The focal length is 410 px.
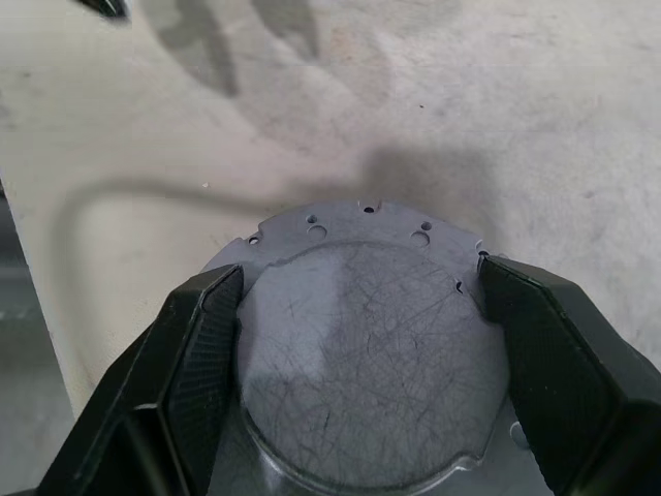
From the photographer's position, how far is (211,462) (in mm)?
74

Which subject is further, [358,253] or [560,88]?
[560,88]

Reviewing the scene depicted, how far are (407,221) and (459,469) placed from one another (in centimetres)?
6.1

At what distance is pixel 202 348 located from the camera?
72mm

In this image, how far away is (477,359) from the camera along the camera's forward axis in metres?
0.087

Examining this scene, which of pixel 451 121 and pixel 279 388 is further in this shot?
pixel 451 121

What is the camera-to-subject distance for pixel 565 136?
16.9 cm

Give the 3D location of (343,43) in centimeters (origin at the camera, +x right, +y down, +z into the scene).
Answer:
(0.8, -8.9, 17.7)

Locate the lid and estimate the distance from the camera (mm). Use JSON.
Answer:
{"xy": [362, 351], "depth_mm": 87}

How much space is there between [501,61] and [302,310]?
0.506 ft

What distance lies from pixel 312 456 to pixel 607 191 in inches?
6.11

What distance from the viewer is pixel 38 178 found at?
0.467 feet

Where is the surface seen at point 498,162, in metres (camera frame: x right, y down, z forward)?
(0.069, -0.034, 0.163)

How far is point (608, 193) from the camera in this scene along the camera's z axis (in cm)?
16.0

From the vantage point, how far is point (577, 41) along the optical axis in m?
0.184

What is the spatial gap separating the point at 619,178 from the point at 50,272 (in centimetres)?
21.3

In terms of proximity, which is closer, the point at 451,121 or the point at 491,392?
the point at 491,392

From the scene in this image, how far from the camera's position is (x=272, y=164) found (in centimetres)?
15.5
